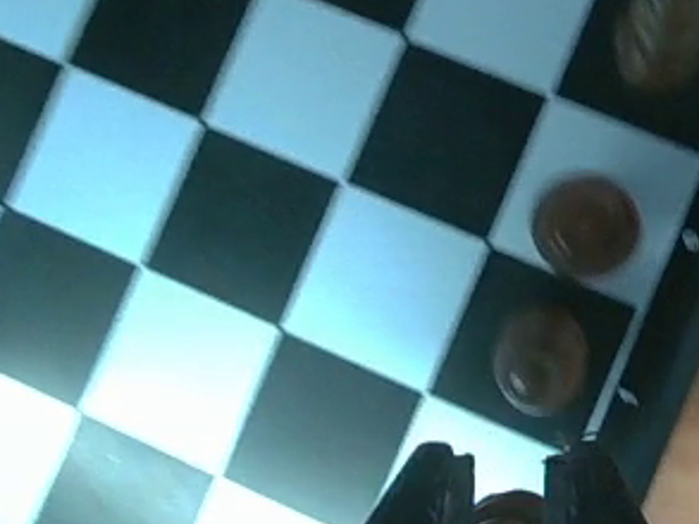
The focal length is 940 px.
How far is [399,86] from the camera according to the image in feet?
0.610

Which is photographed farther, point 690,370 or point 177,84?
point 177,84

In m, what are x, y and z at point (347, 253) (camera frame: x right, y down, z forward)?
(0.000, -0.002, 0.189)

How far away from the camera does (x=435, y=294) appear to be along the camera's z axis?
7.28 inches

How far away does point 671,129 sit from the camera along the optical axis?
174mm

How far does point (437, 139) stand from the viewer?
0.184 m

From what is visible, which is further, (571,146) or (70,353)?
(70,353)

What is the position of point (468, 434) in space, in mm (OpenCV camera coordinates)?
(24, 33, 184)

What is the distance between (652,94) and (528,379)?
0.224ft

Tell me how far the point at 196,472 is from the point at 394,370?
45 mm

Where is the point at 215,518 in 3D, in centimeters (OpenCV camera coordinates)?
(-2.5, 5.0, 19.6)

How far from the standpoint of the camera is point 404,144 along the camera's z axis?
0.186 m

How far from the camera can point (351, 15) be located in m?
0.188

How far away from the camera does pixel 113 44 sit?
0.200m

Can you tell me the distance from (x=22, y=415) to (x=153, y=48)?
79 millimetres

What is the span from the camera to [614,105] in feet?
0.578

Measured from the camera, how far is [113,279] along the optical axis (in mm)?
200

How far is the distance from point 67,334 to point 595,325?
106mm

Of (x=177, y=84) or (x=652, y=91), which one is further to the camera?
(x=177, y=84)

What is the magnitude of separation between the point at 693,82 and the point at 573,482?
0.116 metres

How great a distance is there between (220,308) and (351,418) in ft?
0.112
